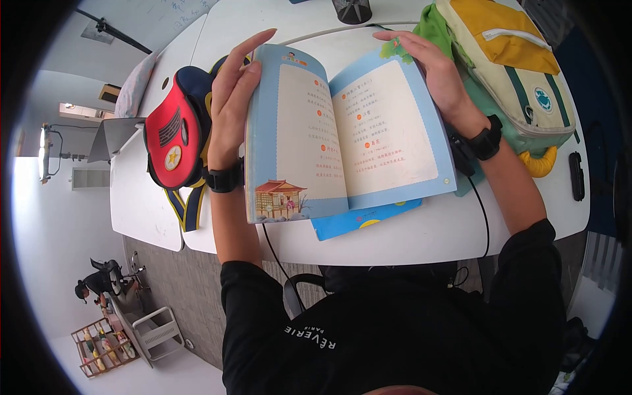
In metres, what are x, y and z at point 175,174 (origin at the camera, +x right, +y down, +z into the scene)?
(-0.342, -0.052, 0.373)

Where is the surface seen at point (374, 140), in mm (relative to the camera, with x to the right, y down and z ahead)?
(67, -73, 248)

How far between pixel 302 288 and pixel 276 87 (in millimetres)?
1263

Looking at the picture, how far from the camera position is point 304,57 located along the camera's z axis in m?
0.210

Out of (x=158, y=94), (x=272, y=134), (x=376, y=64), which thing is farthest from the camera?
(x=158, y=94)

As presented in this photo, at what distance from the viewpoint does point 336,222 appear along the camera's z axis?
1.052ft

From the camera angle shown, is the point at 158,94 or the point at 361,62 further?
the point at 158,94

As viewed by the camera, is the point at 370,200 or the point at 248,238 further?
the point at 248,238

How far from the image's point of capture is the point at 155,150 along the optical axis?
376 mm

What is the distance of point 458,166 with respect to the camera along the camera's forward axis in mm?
229

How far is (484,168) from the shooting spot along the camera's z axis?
210 mm

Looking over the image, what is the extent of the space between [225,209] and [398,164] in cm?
24.7

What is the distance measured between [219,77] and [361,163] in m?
0.207

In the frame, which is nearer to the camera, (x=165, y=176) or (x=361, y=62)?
(x=361, y=62)

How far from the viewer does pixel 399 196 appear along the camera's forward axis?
249mm

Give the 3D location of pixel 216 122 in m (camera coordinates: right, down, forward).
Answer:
(-0.113, -0.079, 0.183)

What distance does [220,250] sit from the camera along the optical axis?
0.313 meters

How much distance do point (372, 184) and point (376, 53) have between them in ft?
0.599

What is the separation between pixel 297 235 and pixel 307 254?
0.042m

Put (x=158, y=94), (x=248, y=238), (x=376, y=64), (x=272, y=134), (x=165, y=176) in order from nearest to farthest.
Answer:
(x=272, y=134), (x=376, y=64), (x=248, y=238), (x=165, y=176), (x=158, y=94)

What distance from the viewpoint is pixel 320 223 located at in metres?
0.329

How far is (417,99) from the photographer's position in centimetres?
19.8

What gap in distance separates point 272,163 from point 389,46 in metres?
0.212
